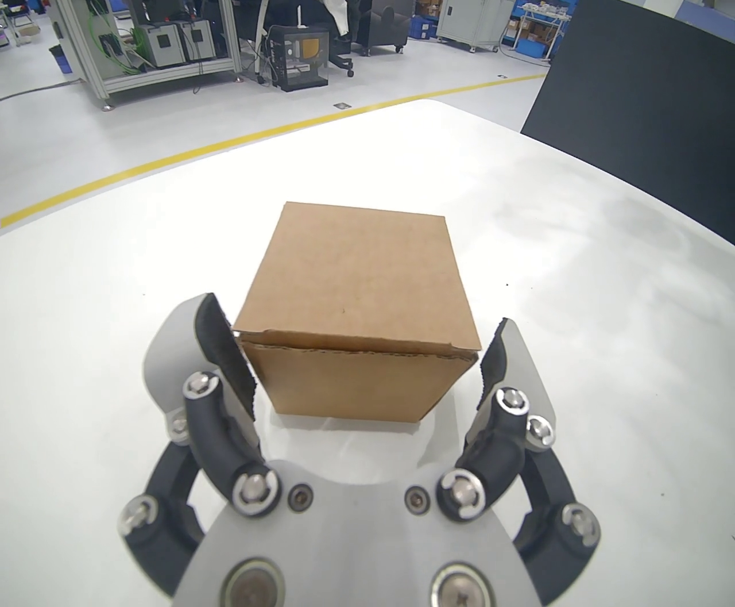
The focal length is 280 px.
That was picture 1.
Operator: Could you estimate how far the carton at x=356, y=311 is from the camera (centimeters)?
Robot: 9.7cm
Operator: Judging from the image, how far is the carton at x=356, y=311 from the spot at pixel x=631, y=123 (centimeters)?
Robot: 106.3cm
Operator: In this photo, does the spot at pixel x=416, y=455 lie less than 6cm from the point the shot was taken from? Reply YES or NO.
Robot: NO
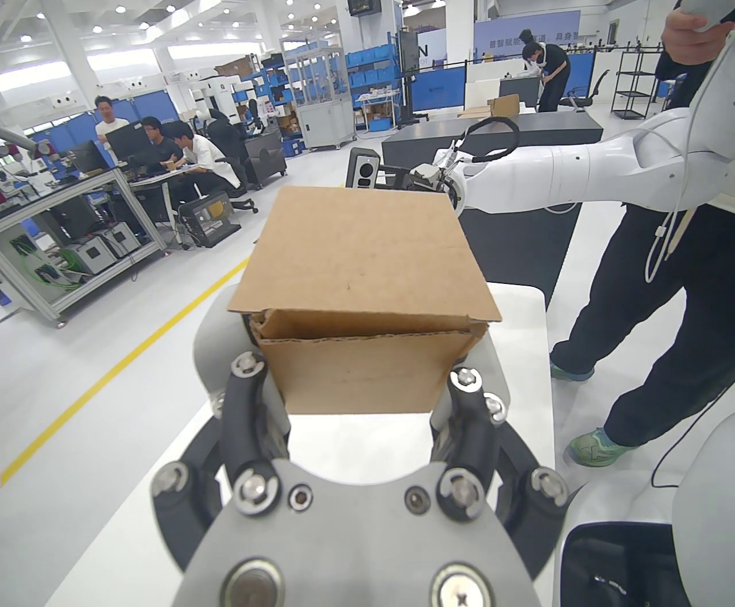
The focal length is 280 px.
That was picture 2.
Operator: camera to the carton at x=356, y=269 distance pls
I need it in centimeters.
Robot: 9.5cm
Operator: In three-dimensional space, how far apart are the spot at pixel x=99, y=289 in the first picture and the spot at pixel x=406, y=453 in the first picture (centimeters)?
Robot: 24.2cm
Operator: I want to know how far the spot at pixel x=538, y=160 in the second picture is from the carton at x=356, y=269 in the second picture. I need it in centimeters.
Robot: 41.6cm
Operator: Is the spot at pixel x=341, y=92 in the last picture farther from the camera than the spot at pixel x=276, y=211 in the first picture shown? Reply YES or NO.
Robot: YES
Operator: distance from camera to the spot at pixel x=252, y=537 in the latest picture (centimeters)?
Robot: 5.1cm
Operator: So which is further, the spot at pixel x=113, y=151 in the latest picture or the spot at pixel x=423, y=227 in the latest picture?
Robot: the spot at pixel x=113, y=151 in the latest picture
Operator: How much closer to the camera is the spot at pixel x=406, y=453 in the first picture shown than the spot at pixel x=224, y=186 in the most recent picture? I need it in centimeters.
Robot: 306.0cm
